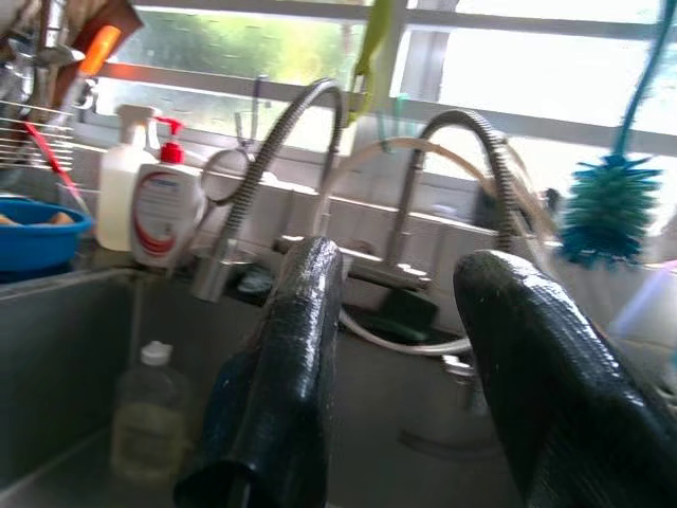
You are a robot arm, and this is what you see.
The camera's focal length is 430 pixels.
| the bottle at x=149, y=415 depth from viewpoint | 19.2 inches. |
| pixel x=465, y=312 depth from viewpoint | 3.7 inches. |
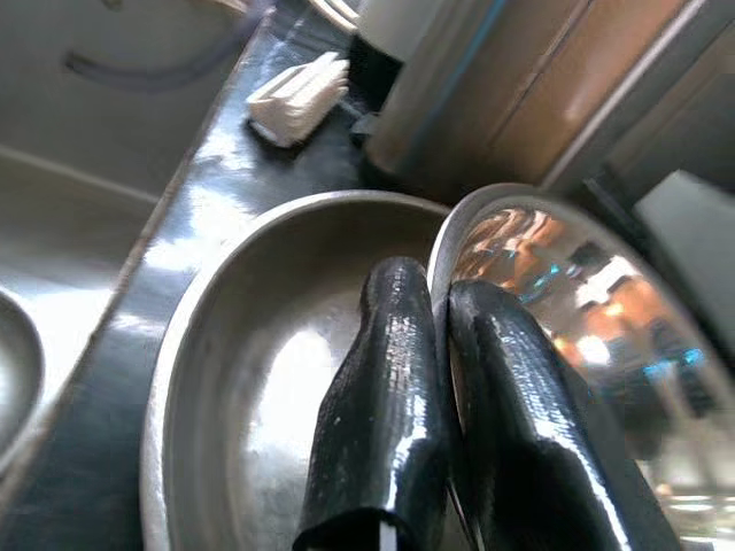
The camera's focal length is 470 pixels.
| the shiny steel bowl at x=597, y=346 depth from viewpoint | 7.0 inches. |
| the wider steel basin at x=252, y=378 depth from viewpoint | 5.0 inches. |
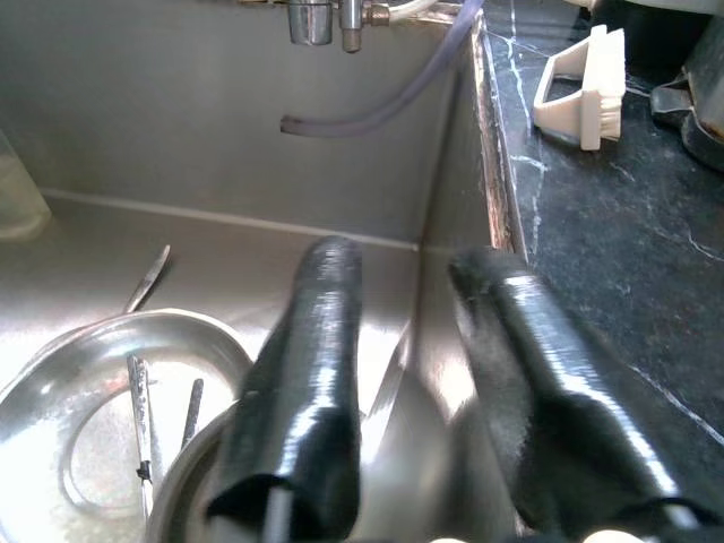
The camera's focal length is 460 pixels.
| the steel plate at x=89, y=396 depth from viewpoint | 13.6 inches. |
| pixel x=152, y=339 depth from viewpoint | 14.7 inches. |
